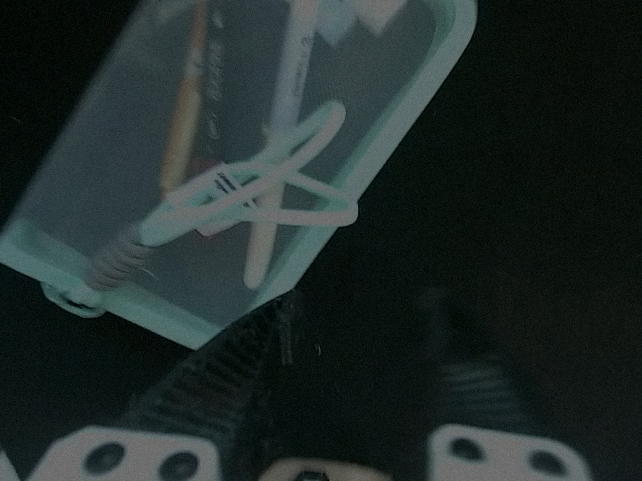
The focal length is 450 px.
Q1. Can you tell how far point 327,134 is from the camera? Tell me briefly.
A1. 21.5 cm, roughly.

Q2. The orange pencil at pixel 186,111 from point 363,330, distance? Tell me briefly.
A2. About 14.6 cm, straight-line.

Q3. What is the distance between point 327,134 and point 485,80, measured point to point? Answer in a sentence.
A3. I get 8.1 cm.

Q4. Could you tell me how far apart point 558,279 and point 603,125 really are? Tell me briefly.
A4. 7.9 cm or so.

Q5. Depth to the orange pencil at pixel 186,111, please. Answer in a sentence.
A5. Its depth is about 22.8 cm.

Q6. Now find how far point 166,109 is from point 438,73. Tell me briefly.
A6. Close to 13.5 cm.

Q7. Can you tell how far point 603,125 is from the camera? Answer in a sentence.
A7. It's 22.1 cm away.

